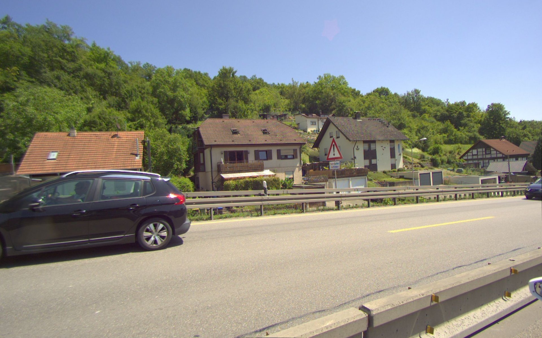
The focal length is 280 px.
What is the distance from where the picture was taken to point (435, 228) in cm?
756

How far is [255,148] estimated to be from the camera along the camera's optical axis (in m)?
34.0

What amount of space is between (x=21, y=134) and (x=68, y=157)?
14.0 metres

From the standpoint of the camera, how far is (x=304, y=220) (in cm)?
872

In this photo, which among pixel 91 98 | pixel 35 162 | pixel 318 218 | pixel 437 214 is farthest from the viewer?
pixel 91 98

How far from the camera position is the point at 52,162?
89.9 ft

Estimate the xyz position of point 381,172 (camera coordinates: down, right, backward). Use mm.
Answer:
(262, 18405, -47177)

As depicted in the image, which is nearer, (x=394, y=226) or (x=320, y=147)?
(x=394, y=226)

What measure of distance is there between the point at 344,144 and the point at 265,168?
22.1 m

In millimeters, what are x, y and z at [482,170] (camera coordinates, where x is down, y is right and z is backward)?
(-32, 38817, -51516)

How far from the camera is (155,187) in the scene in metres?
5.52

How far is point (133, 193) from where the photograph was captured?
20.5ft

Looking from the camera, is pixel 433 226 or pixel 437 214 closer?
pixel 433 226

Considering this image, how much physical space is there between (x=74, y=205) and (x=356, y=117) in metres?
54.7

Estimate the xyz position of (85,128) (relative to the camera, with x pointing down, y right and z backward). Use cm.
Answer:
(-544, -2503, -3704)

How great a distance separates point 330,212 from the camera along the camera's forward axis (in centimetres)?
1046

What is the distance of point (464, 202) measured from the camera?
14106mm

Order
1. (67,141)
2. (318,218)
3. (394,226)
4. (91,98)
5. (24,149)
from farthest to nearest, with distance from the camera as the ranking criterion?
(91,98), (24,149), (67,141), (318,218), (394,226)

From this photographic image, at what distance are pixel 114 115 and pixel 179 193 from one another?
1552 inches

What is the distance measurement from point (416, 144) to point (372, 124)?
108ft

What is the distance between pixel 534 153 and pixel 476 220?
67.1 m

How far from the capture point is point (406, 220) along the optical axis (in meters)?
9.00

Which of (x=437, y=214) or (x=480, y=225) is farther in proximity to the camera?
(x=437, y=214)
